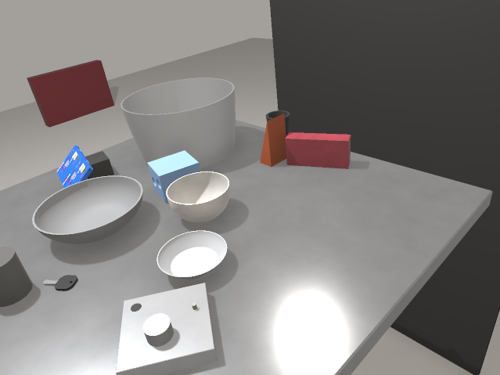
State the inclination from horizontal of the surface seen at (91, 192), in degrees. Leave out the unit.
54

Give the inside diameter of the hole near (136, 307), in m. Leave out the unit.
0.013

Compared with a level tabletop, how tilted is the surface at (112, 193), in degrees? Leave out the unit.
46

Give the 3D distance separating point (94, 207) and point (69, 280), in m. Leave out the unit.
0.182

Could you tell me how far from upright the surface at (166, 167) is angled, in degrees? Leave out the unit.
90

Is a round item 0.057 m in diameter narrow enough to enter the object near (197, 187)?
yes

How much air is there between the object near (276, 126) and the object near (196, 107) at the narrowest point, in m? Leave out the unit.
0.080

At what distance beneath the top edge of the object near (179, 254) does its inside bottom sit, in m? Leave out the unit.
0.019

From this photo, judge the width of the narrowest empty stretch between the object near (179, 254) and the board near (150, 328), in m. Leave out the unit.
0.011

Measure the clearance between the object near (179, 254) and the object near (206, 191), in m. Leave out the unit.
0.032

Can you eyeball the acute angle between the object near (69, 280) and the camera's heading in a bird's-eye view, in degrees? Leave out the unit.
78

